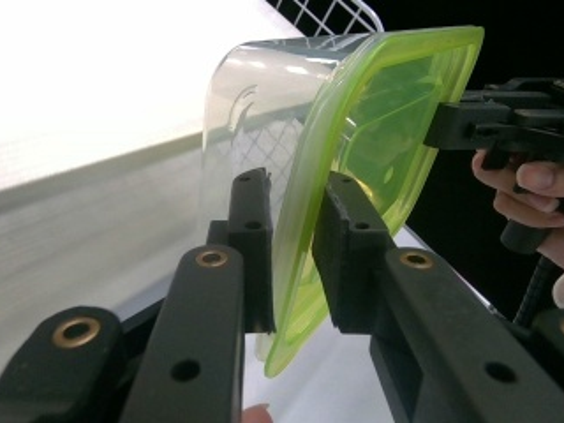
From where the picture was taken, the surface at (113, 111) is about 444 mm away.
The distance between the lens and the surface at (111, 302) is 316 mm.
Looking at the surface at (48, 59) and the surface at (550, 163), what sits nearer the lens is the surface at (550, 163).
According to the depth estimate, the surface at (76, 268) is 317 mm from the camera.
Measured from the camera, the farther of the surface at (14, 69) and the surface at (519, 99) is the surface at (14, 69).
